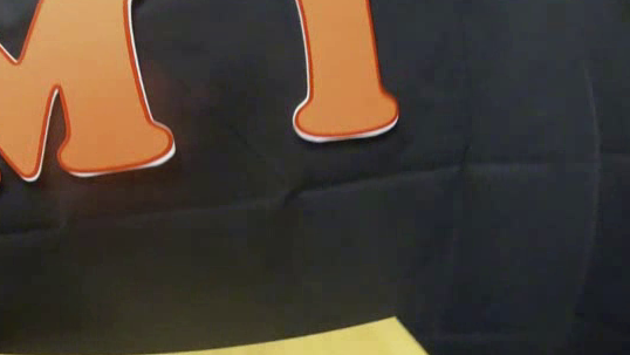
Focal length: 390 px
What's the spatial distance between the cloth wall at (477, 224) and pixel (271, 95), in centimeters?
Estimated: 43.8cm.

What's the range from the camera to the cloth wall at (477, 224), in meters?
0.635m from the camera.

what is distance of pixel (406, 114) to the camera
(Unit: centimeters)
Close to 54.7cm.

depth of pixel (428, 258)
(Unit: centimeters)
It's roughly 64.0cm from the lens.

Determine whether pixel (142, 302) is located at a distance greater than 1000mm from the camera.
Nope.

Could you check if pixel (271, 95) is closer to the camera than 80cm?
Yep.

